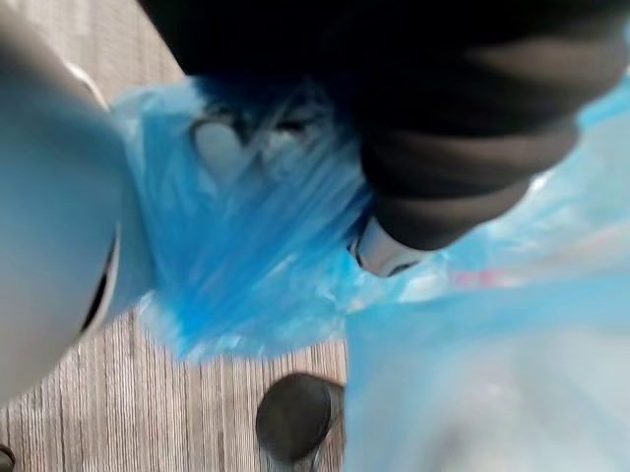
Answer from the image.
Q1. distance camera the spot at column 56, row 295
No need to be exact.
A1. Around 3 inches.

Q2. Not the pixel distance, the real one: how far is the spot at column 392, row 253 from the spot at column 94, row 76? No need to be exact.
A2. ~25 inches

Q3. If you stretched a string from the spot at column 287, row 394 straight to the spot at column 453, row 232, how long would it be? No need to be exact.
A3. roughly 24 inches

